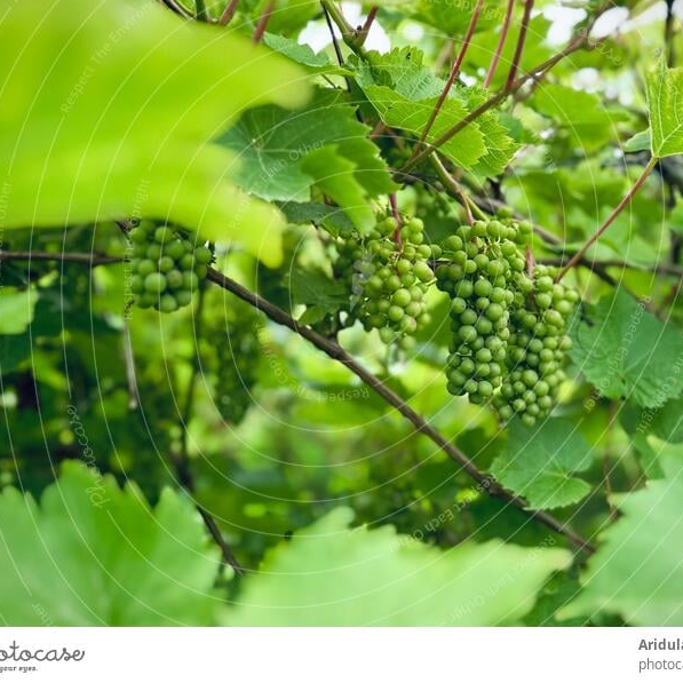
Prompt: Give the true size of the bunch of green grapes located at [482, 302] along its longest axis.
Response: 109 mm.

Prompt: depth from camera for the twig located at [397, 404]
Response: 750 mm.

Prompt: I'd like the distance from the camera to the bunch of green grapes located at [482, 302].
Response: 706 mm.

